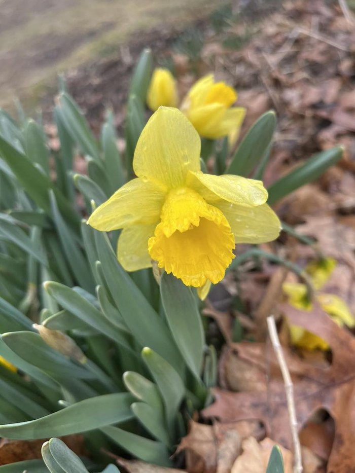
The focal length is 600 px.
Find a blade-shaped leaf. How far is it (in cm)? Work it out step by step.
Position in the image: (183, 320)
Edges: (169, 275), (199, 378)
Size in the image = sqrt((199 - 169)^2 + (378 - 275)^2) = 107 px
True size ≈ 4.7 cm
Distance from the camera = focal length * true size / size in the image = 600 * 4.7 / 107 = 26.4 cm
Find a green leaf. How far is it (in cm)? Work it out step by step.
Position in the image: (135, 305)
Edges: (94, 230), (178, 369)
Size in the image = sqrt((178 - 94)^2 + (369 - 230)^2) = 162 px
True size ≈ 7.2 cm
Distance from the camera = focal length * true size / size in the image = 600 * 7.2 / 162 = 26.7 cm
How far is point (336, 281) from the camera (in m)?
0.393
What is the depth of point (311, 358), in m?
0.349
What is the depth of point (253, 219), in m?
0.256
